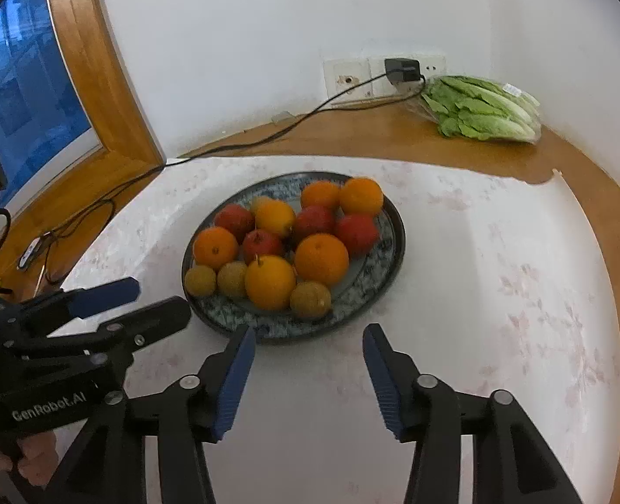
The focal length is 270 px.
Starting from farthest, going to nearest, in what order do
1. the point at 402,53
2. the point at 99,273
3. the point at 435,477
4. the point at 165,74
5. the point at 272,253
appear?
the point at 402,53
the point at 165,74
the point at 99,273
the point at 272,253
the point at 435,477

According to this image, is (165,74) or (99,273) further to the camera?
(165,74)

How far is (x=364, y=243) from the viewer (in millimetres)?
178

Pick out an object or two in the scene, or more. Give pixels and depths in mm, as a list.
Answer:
- blue patterned plate [386,252]: 185 mm
- black charger [402,70]: 359 mm

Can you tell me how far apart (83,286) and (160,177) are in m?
0.22

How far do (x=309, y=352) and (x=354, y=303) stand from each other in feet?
0.14

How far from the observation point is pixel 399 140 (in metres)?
0.33

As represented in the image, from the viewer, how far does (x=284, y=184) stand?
0.26 metres

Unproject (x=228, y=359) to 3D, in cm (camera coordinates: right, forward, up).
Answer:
(-2.9, 8.6, -3.8)

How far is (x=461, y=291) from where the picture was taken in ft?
0.53

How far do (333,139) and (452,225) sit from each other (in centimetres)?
22.3

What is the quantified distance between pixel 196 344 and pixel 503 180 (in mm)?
339

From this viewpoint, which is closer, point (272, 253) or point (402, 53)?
point (272, 253)

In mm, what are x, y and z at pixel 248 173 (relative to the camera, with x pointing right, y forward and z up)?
(-79, 330, 102)

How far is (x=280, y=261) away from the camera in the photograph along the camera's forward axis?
16.3 centimetres

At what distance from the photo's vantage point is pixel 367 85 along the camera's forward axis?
43.3 cm

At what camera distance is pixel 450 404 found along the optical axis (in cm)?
6.1

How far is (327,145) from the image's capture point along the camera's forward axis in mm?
350
